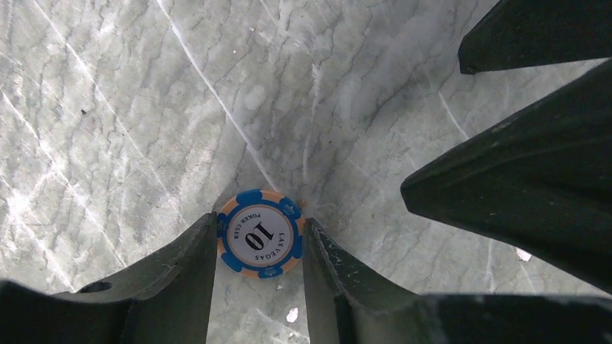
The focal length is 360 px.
1. my fingertips and the blue-and-orange poker chip at pixel (259, 238): how far apart? Report lengths in mm. Digits only.
7
